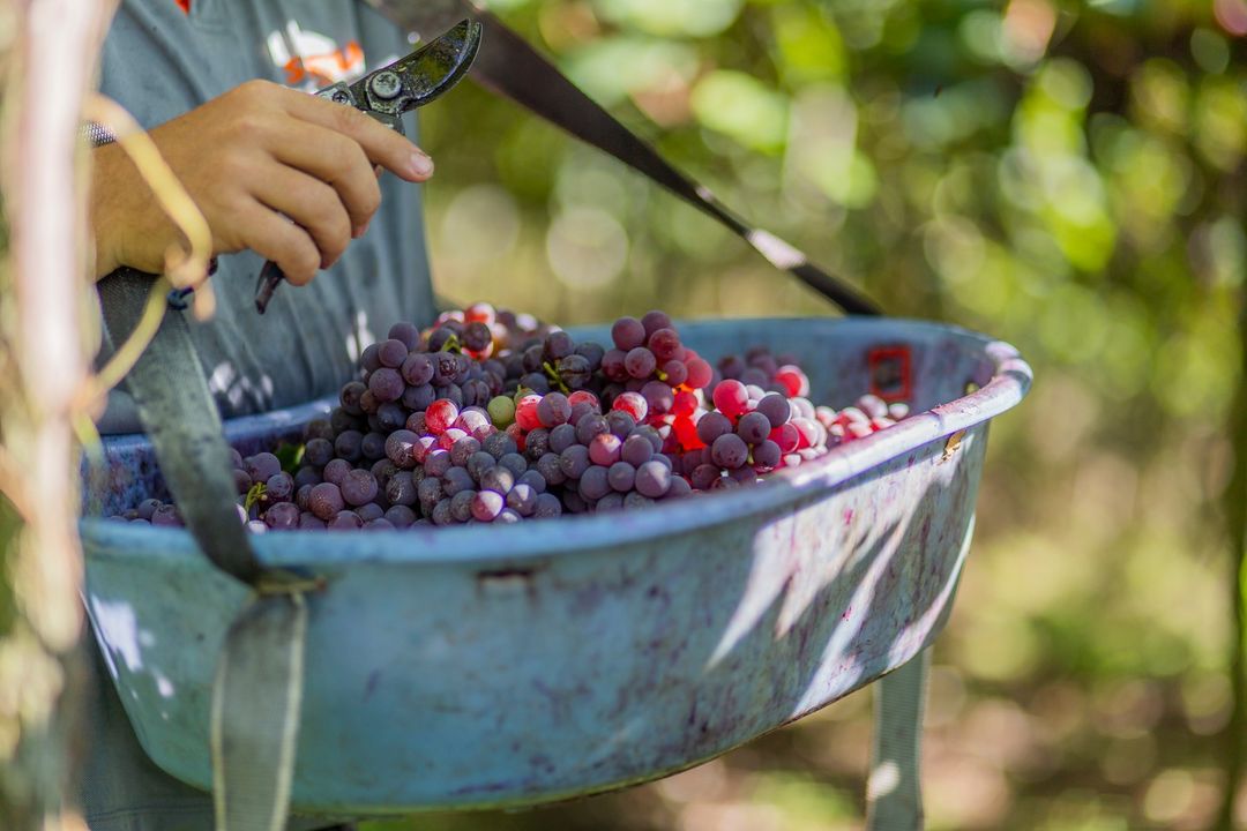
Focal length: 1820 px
The longest side of the pruning shears is approximately 19.0 cm.
